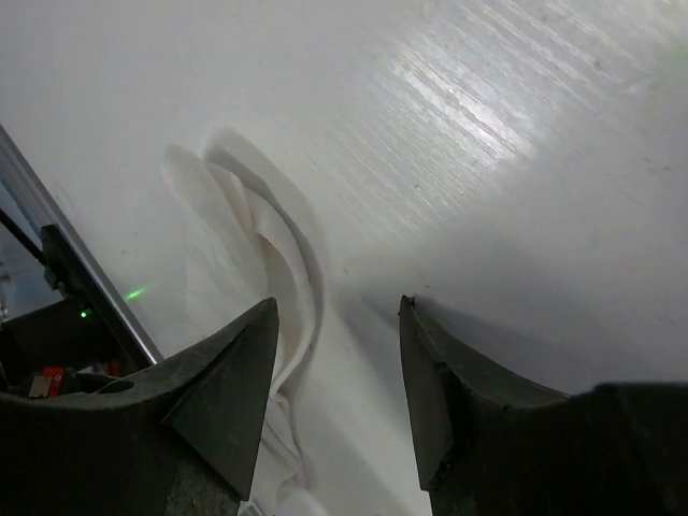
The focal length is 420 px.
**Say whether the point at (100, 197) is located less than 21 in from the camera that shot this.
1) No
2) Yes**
2) Yes

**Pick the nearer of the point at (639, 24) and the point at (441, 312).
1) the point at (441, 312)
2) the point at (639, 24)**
2) the point at (639, 24)

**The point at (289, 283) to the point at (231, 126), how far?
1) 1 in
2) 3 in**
2) 3 in

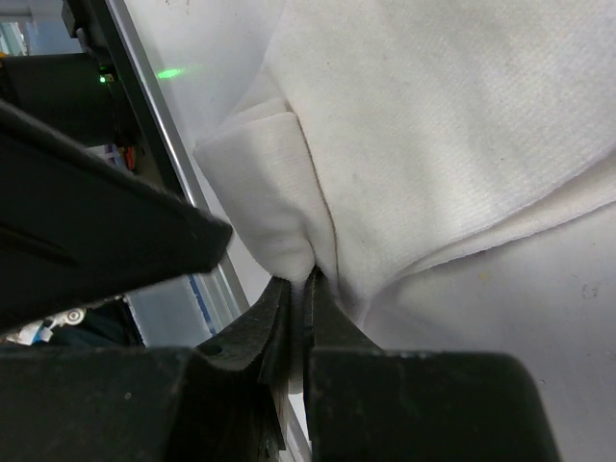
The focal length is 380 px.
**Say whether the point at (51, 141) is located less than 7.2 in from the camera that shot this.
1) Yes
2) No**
1) Yes

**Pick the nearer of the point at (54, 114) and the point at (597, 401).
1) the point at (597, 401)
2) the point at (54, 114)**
1) the point at (597, 401)

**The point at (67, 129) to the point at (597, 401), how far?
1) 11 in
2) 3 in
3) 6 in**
1) 11 in

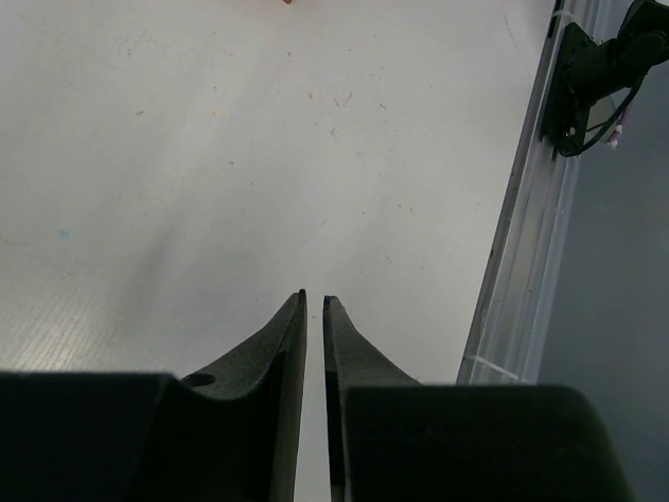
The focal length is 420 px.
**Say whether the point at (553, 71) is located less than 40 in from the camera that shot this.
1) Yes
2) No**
1) Yes

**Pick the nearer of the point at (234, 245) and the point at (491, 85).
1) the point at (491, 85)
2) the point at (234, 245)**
2) the point at (234, 245)

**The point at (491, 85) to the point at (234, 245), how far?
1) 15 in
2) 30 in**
1) 15 in

